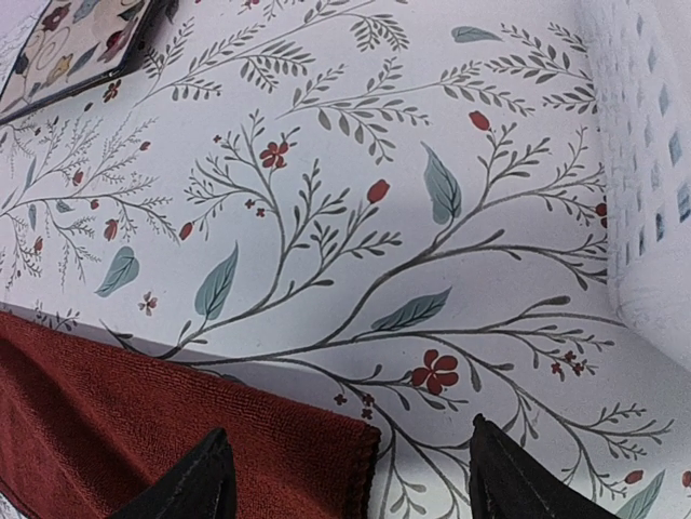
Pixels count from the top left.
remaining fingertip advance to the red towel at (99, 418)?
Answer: approximately 2.8 centimeters
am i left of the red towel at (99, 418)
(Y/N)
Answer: N
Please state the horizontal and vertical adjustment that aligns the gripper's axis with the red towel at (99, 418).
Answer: left by 11.8 centimeters / down by 4.0 centimeters
